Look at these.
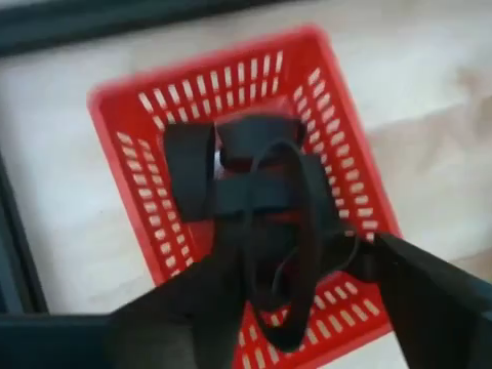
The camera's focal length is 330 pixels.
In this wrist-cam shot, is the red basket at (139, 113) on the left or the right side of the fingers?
left
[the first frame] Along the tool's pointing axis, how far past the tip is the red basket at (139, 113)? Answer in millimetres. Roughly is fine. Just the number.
70
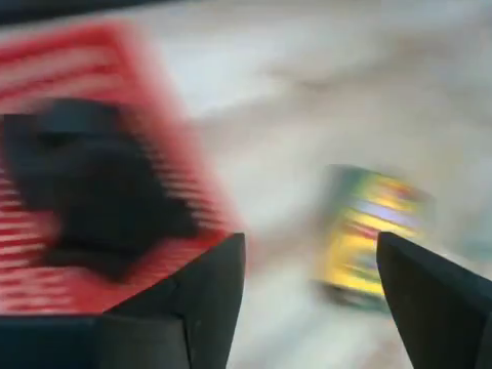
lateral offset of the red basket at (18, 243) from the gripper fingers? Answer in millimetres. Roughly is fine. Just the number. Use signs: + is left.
160
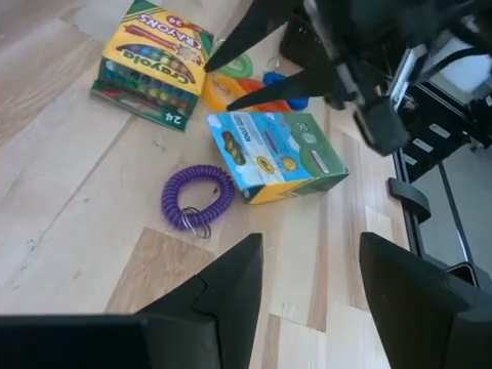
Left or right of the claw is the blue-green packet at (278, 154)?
left
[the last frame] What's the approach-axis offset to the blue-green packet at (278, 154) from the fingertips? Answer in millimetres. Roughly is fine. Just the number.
158
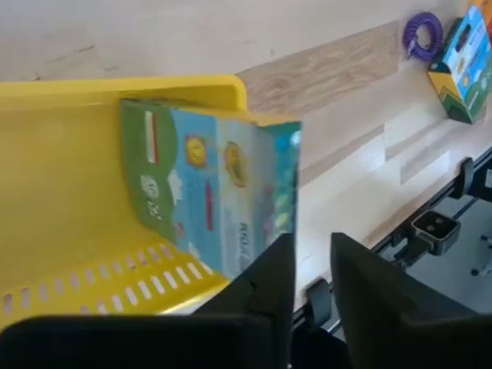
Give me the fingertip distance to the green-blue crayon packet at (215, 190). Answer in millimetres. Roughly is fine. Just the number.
46
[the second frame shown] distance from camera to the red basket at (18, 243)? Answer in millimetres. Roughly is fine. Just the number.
185
